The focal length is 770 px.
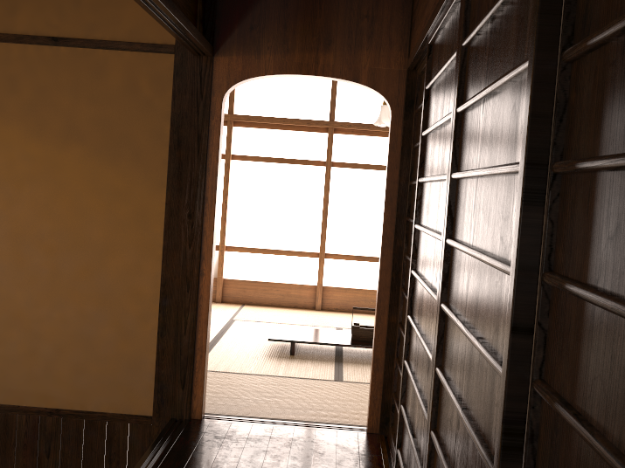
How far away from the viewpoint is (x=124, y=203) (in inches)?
168

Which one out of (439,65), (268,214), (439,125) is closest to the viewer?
(439,125)

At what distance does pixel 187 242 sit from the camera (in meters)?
4.26

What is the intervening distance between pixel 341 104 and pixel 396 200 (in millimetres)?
8645

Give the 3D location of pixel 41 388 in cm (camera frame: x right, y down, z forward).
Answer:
(-151, 86, 434)

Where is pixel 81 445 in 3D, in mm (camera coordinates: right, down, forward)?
(-1288, 1184, 4345)

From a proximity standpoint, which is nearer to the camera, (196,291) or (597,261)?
(597,261)

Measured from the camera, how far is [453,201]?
2.27 metres

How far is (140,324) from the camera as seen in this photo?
430cm

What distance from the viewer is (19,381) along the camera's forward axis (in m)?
4.34

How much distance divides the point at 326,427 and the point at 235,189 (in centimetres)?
851

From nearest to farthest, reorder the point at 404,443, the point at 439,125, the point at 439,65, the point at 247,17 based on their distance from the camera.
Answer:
the point at 439,125
the point at 439,65
the point at 404,443
the point at 247,17

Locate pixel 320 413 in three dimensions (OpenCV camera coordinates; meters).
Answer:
(0.05, 1.06, 4.60)

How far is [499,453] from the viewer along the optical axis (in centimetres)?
139

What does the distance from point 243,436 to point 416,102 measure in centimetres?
199

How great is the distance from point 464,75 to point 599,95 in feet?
3.63

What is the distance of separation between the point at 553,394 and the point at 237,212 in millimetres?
11410

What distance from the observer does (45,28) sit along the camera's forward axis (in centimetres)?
423

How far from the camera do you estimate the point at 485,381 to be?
1.65 meters

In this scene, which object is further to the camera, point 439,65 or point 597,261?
point 439,65

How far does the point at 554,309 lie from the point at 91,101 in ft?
11.3

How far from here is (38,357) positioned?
433 centimetres

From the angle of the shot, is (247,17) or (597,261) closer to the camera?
(597,261)
